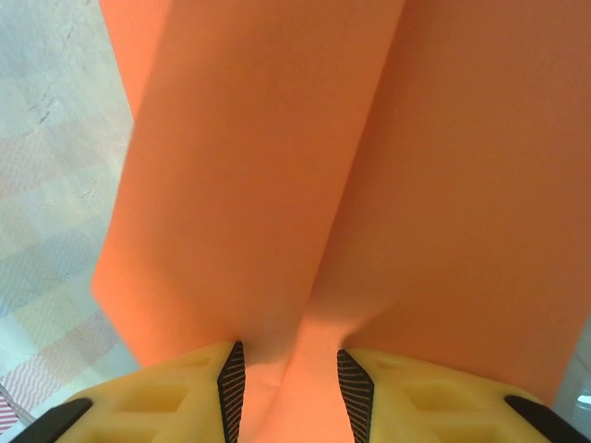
Compute the depth of point (251,199) in camera coordinates.
7.7 centimetres
From the camera, how far is point (330,232)?
7.3 centimetres
Compute the depth of point (90,58) in camera coordinates.
9.2 centimetres
Estimate, in the real 3D scene, the distance from point (223,166) to point (170,113).
1.7 centimetres
how far away is point (223,166) from the camera in this shot
7.7 centimetres
